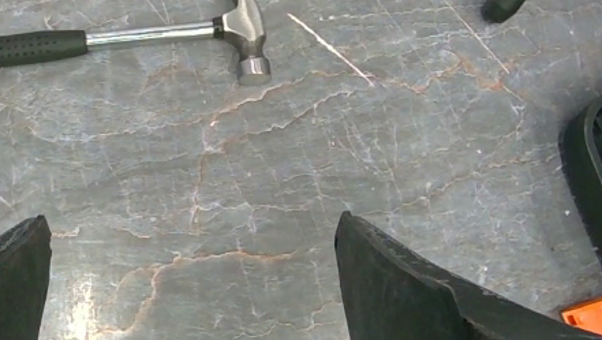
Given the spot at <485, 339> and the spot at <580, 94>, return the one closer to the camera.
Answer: spot at <485, 339>
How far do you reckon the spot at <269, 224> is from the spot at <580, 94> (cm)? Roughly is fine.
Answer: 22
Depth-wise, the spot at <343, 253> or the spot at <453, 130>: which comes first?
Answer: spot at <343, 253>
